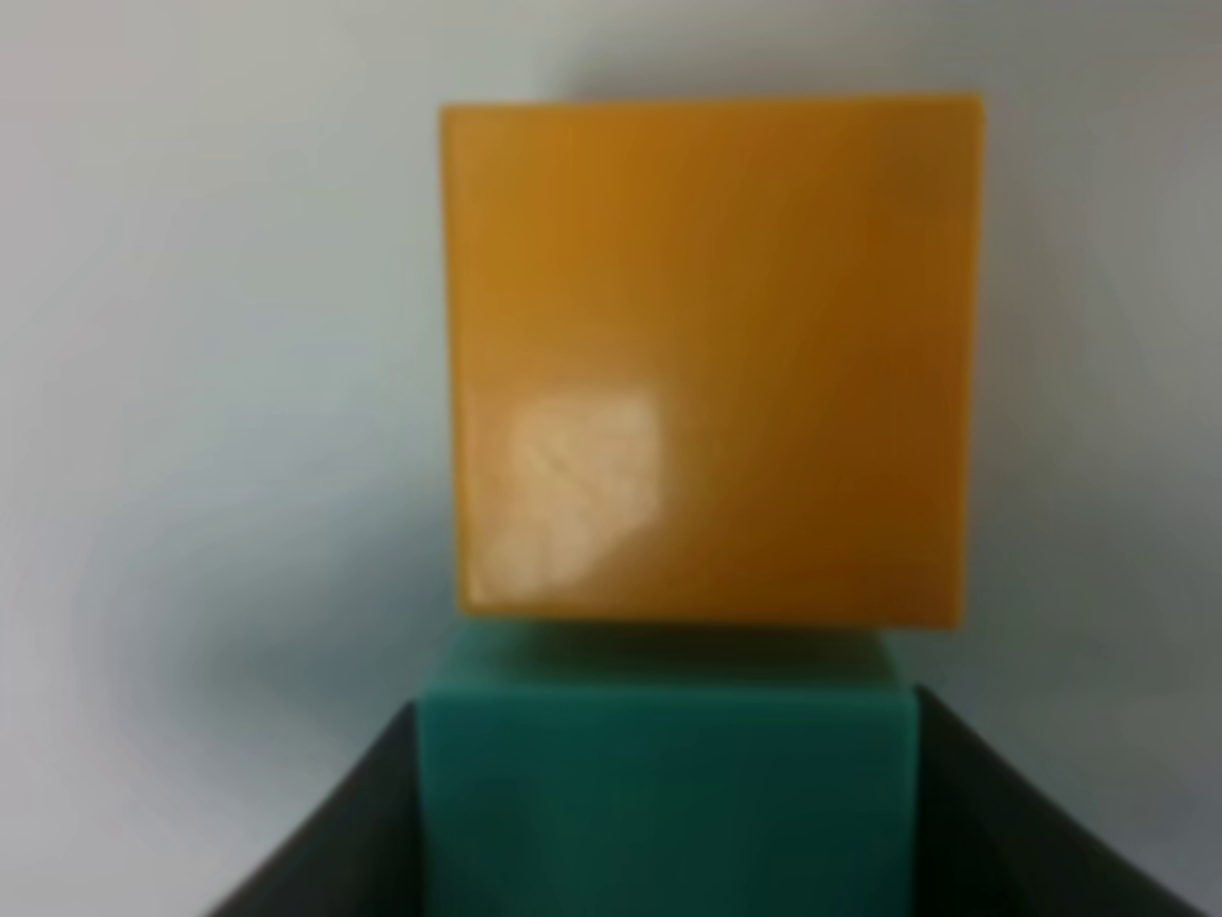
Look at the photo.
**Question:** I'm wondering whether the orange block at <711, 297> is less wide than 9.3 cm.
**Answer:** Yes.

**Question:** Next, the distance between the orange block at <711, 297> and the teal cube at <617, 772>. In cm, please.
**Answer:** I'd say 4.3 cm.

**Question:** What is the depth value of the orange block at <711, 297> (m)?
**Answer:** Somewhere near 0.095 m.

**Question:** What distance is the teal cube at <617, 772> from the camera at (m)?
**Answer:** That's 0.103 m.

